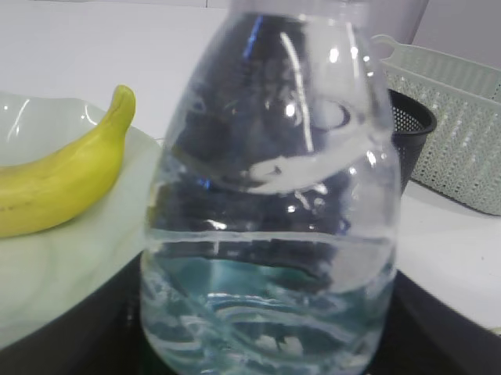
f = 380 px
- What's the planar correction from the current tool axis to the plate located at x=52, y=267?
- 10.7 centimeters left; 4.6 centimeters down
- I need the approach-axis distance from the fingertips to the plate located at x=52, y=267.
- About 7.1 centimeters
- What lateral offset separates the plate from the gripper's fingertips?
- 10.7 centimeters left
